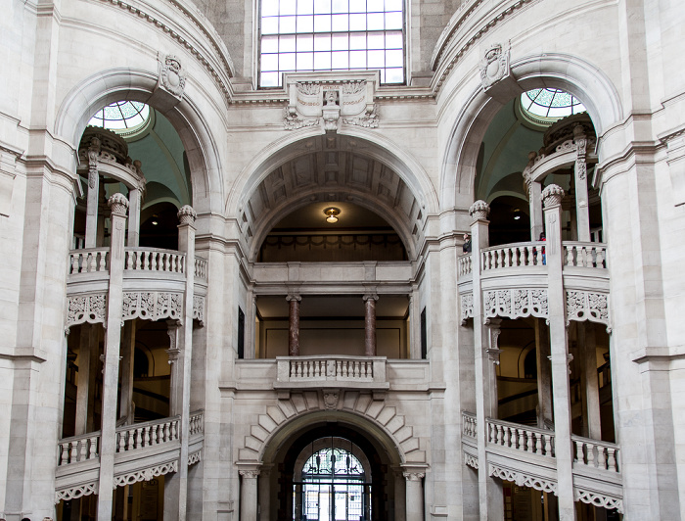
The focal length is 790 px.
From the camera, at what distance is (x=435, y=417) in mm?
18984

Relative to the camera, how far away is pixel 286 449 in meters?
26.1

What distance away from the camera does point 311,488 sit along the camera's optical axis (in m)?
26.8

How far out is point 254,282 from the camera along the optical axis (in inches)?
939

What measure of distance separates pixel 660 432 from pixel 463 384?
5.98 m

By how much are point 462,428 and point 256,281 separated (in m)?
8.36

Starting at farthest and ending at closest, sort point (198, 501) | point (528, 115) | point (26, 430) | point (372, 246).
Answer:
1. point (372, 246)
2. point (528, 115)
3. point (198, 501)
4. point (26, 430)

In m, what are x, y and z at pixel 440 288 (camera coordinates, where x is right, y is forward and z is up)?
(2.38, 19.16, -0.68)

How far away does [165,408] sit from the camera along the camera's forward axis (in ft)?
80.5

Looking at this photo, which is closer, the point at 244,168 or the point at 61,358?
the point at 61,358

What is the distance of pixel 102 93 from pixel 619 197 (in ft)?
33.8

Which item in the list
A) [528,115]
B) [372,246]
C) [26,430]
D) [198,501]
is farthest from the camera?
[372,246]

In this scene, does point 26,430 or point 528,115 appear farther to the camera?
point 528,115

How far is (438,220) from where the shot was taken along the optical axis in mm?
19656

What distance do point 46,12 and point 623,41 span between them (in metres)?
10.8

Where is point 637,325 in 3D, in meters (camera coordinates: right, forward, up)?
(5.06, 13.57, -1.12)

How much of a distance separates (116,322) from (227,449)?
4854mm

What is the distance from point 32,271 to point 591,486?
35.0ft

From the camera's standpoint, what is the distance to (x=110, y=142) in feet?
57.2

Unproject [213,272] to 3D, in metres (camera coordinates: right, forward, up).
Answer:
(-3.13, 19.23, -0.30)

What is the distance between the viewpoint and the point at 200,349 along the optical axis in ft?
61.7

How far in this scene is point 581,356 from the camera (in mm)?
17297

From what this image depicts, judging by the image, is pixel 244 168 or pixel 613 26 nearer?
pixel 613 26
